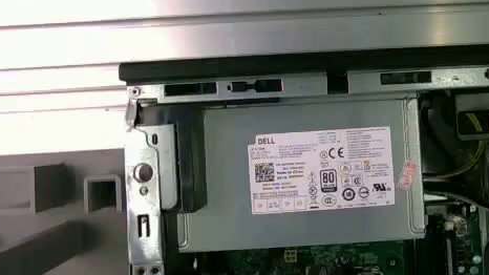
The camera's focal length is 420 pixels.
Query: The motherboard at (x=281, y=267) is the target. Does the power supply need to go farther from the camera or closer to it to reach it? Answer with one word.
Result: farther
Query: Across the image, toward the motherboard at (x=281, y=267), which way does the grey fixture need to go? Left or right?
Result: right
Query: Say whether the grey fixture appears up or down from the power supply in the image.
Result: down
Query: Which direction, right or left, gets the grey fixture over to the power supply?
Result: right
